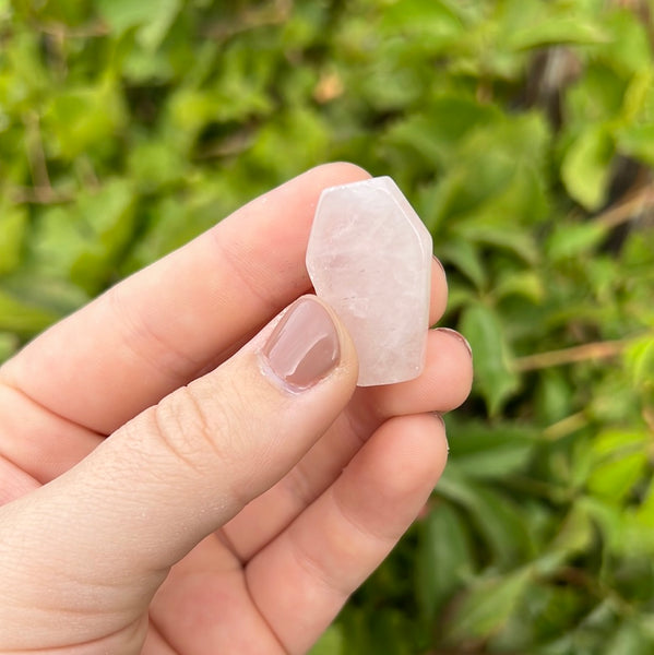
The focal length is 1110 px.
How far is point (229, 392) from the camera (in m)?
0.134
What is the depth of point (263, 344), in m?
0.136
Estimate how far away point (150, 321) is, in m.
0.168
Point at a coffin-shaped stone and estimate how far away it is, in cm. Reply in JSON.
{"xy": [375, 275], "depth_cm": 14.8}
